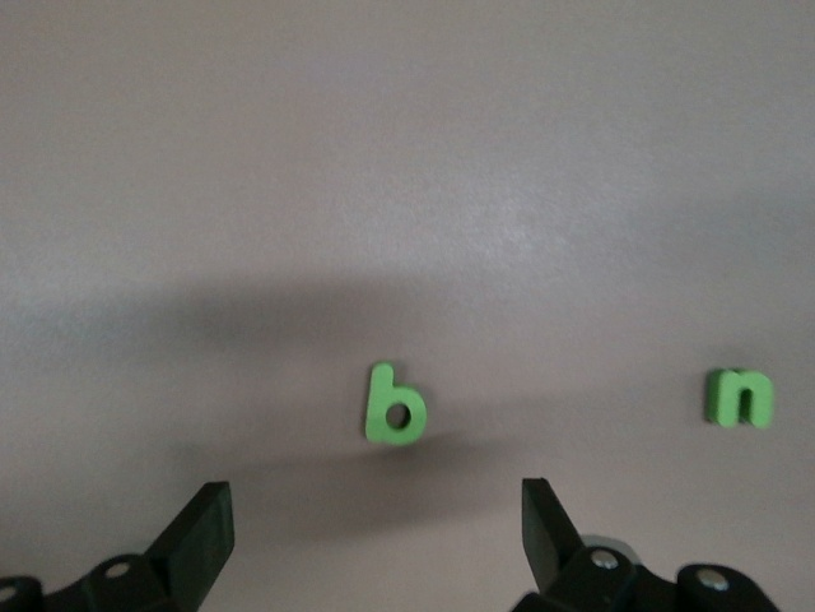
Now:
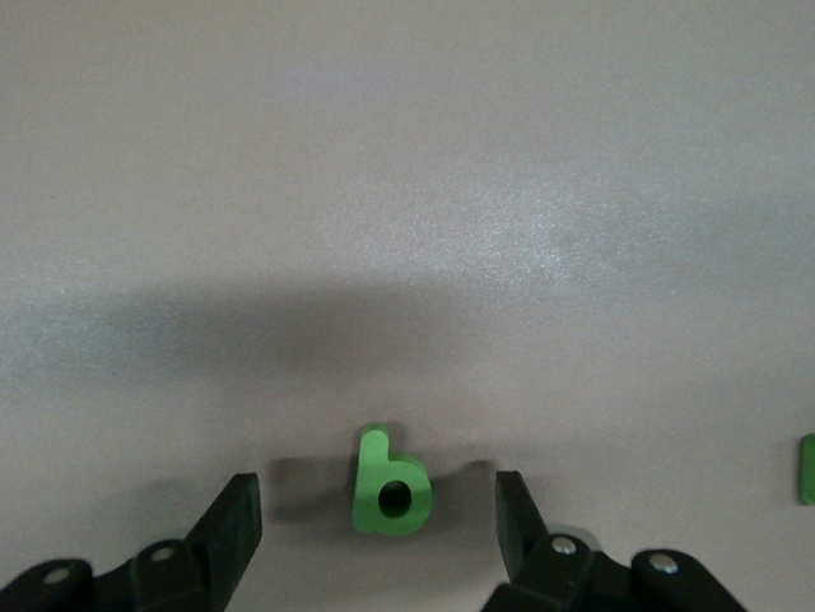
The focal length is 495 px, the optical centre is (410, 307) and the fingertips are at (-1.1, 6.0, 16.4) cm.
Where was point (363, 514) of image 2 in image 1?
[373, 428]
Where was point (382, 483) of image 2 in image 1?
[389, 404]
